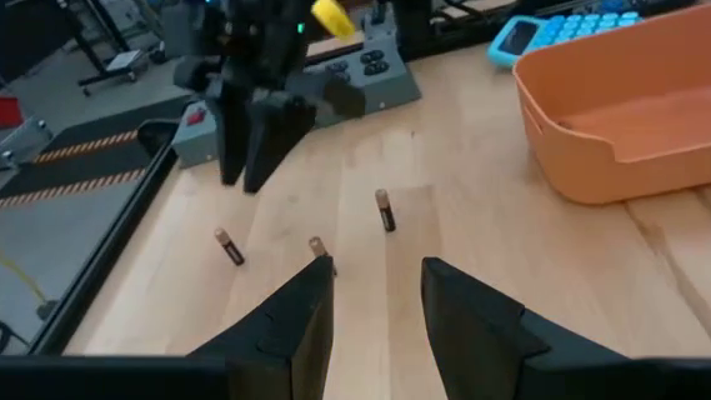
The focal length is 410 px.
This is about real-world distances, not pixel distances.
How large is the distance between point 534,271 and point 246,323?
0.27 m

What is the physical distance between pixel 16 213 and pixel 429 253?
9.996 ft

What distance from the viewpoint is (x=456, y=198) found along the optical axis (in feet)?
1.21

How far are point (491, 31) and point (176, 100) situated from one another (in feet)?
9.98

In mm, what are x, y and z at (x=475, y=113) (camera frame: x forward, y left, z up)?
(458, -135, 97)

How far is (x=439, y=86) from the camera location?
20.58 inches

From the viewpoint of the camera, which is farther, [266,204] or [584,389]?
[266,204]

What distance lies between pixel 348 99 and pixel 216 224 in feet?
0.77

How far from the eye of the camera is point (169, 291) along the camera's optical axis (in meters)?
0.38

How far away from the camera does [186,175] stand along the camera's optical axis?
1.745 feet

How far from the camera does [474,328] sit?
0.07 meters

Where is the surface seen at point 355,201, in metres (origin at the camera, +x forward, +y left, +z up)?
(0.402, 0.000, -0.002)

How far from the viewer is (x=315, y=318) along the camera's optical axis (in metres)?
0.07

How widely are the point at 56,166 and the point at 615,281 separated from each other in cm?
343.7

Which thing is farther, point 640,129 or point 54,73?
point 54,73

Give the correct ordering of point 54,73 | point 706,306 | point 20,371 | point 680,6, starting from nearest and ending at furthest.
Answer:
point 20,371, point 706,306, point 680,6, point 54,73

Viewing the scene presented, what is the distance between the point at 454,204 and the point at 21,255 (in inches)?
100.79

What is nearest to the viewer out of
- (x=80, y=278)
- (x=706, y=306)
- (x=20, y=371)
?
(x=20, y=371)

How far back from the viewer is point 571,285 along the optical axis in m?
0.28

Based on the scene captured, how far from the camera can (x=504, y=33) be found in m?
0.53

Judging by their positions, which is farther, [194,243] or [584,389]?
[194,243]

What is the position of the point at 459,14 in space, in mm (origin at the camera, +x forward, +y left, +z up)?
(608, -155, 277)

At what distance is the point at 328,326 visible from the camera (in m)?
0.09
